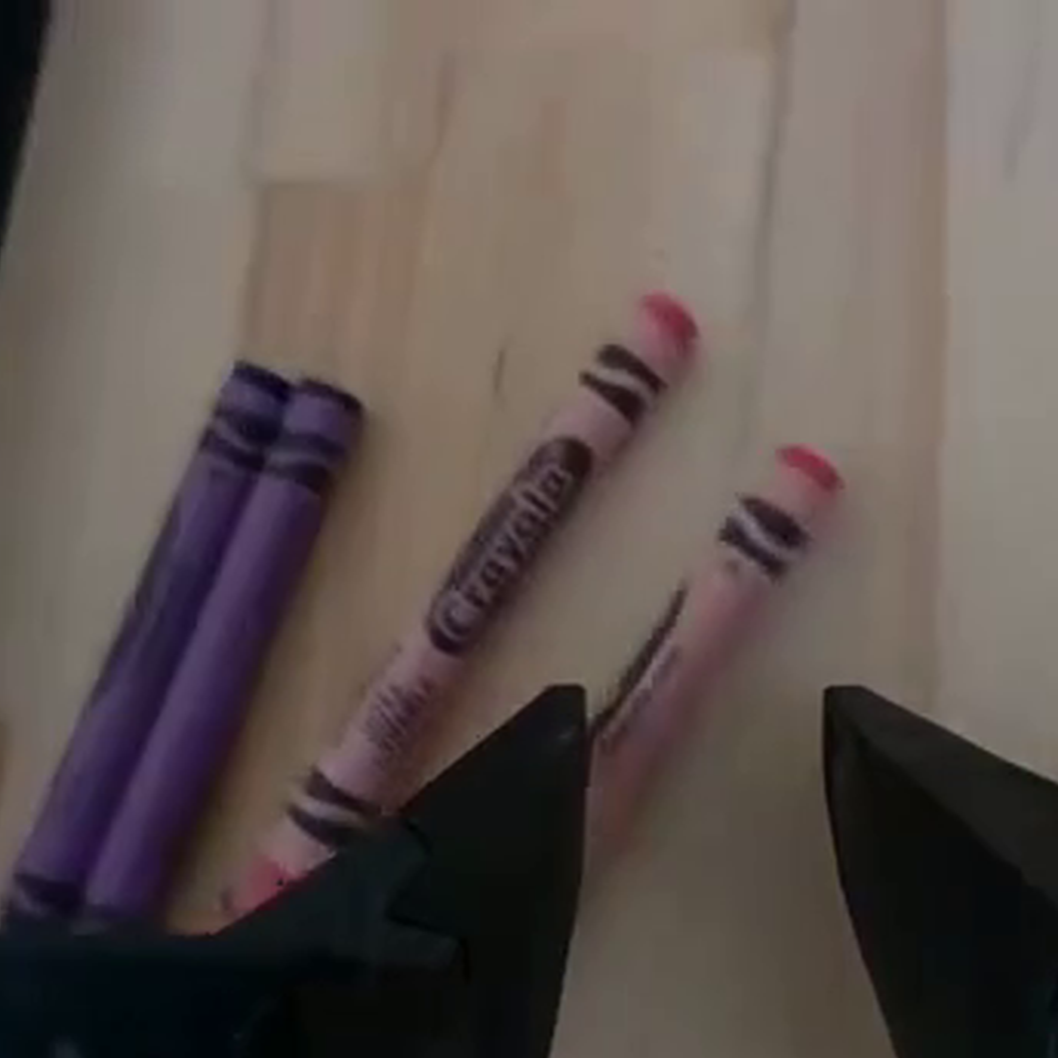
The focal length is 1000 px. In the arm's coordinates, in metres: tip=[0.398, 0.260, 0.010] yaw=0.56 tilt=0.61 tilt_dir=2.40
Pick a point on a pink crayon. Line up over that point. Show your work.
Pink crayon: at (767, 527)
Spot straight below the gripper: (729, 738)
Offset right in the image ≈ 0.005 m
Offset up in the image ≈ 0.024 m
Image right, in the arm's axes = (cos(yaw), sin(yaw)) = (cos(0.56), sin(0.56)) = (0.847, 0.531)
Image up, in the arm's axes = (-sin(yaw), cos(yaw)) = (-0.531, 0.847)
Move = offset right × image right + offset up × image up = 0.005 × (0.847, 0.531) + 0.024 × (-0.531, 0.847) = (-0.009, 0.023) m
Target = tip + move = (0.398, 0.260) + (-0.009, 0.023) = (0.389, 0.283) m
Length of the move = √((-0.009)² + 0.023²) = 0.025 m
Lined up to begin with (within 0.02 m)? 0.025 ≥ 0.02, so no
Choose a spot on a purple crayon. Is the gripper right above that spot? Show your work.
Purple crayon: at (207, 702)
Spot straight below the gripper: (729, 738)
Offset right in the image ≈ -0.061 m
Offset up in the image ≈ 0.005 m
Image right, in the arm's axes = (cos(yaw), sin(yaw)) = (cos(0.56), sin(0.56)) = (0.847, 0.531)
Image up, in the arm's axes = (-sin(yaw), cos(yaw)) = (-0.531, 0.847)
Move = offset right × image right + offset up × image up = -0.061 × (0.847, 0.531) + 0.005 × (-0.531, 0.847) = (-0.054, -0.028) m
Target = tip + move = (0.398, 0.260) + (-0.054, -0.028) = (0.344, 0.232) m
Length of the move = √((-0.054)² + (-0.028)²) = 0.061 m
Lined up (within 0.02 m)? 0.061 ≥ 0.02, so no
